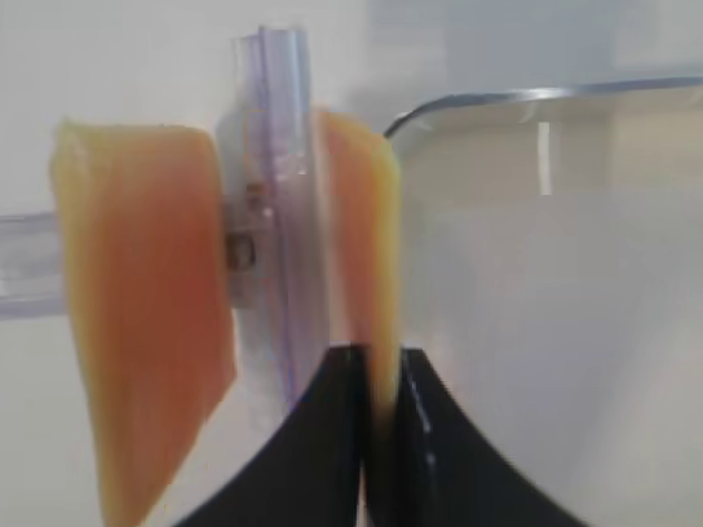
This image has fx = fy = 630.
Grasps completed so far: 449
How far back from the lens is the surface at (44, 306)? In meters, please.
=> 0.224
Compute the norm of the vector from the tray at pixel (578, 92) to the surface at (39, 116). In meters, please.
=> 0.170
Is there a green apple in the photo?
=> No, there isn't.
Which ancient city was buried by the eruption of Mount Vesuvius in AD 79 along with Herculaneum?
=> Pompeii was buried along with Herculaneum when Mount Vesuvius erupted in AD 79.
Compute the depth of the tray at pixel (578, 92) in camera coordinates. In meters, please.
=> 0.190
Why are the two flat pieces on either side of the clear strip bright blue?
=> They aren't blue; they are orange with yellowish edges.
How far is the surface at (694, 280) from me, looking through this camera? In meters, please.
=> 0.209
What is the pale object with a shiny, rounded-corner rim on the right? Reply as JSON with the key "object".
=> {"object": "tray"}
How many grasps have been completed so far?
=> 449 grasps
